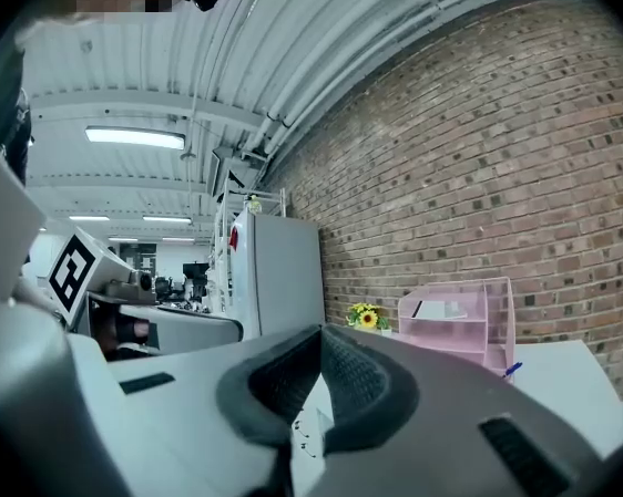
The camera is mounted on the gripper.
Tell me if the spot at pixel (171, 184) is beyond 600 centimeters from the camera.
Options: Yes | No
No
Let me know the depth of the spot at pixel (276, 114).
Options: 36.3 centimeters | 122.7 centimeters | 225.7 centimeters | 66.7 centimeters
122.7 centimeters
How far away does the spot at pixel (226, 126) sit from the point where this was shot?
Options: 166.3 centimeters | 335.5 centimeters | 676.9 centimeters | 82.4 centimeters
166.3 centimeters
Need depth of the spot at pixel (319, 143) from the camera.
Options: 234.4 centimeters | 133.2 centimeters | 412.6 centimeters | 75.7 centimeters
133.2 centimeters
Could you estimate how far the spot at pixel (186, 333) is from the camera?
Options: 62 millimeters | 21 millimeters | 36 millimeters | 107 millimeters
107 millimeters
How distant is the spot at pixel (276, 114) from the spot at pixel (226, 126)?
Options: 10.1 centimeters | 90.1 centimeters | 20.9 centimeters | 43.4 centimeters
90.1 centimeters
